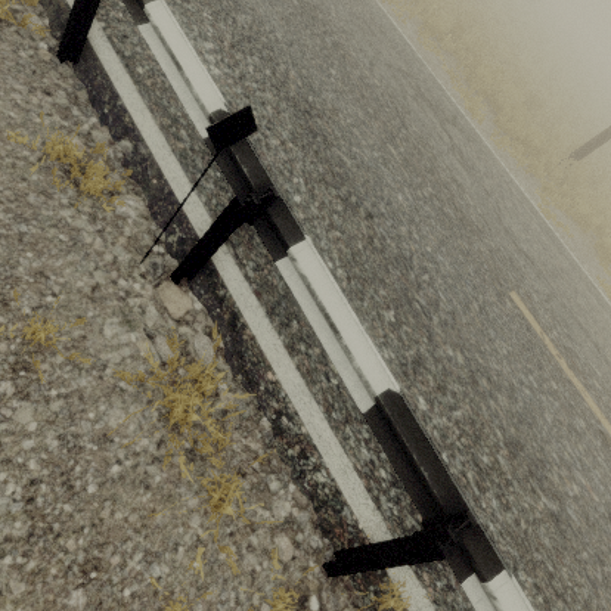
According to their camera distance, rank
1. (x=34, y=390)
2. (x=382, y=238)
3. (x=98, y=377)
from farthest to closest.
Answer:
(x=382, y=238), (x=98, y=377), (x=34, y=390)

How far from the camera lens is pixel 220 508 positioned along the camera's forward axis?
102 inches

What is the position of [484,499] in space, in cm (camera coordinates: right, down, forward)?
(136, 144, 374)

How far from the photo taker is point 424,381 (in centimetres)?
397

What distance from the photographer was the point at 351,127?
5.38 meters

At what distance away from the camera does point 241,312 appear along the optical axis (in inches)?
129

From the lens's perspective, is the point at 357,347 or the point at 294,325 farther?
the point at 294,325

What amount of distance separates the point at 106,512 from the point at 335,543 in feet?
4.48

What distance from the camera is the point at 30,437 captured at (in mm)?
2324

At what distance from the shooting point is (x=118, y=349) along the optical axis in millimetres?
2780

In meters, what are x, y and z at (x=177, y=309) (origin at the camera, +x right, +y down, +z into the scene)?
(-0.84, 0.01, 3.11)

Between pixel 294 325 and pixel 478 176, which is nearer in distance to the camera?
pixel 294 325

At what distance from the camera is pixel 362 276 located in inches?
164

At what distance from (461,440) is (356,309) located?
1.33 meters

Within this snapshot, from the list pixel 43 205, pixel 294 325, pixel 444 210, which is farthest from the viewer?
pixel 444 210

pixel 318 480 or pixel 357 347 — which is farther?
pixel 318 480

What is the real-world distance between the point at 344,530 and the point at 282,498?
437mm

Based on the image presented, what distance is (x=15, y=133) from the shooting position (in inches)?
115

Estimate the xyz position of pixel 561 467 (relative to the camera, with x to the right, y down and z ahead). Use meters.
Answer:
(2.35, 1.46, 4.51)

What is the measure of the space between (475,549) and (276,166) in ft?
10.6

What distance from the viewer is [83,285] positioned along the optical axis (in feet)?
9.26

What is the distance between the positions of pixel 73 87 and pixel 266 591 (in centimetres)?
361

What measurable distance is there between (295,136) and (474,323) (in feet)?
8.60
